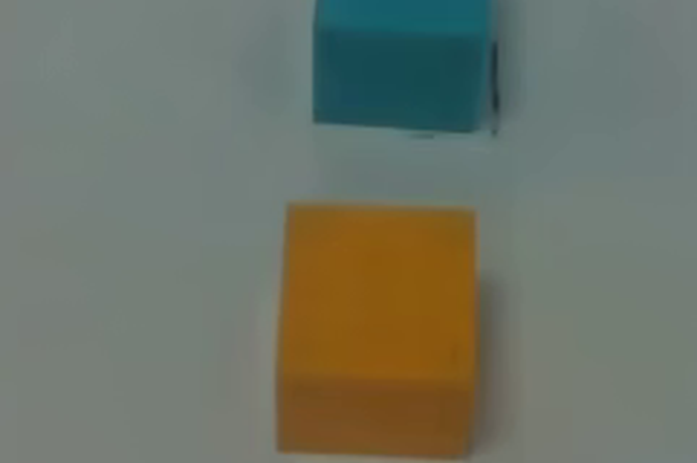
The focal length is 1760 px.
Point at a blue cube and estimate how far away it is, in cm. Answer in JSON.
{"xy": [403, 10], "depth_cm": 40.5}
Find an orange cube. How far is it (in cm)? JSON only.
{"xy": [380, 325], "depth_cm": 35.7}
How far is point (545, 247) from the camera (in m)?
0.414
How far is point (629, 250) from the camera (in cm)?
41.4
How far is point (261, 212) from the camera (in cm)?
41.6
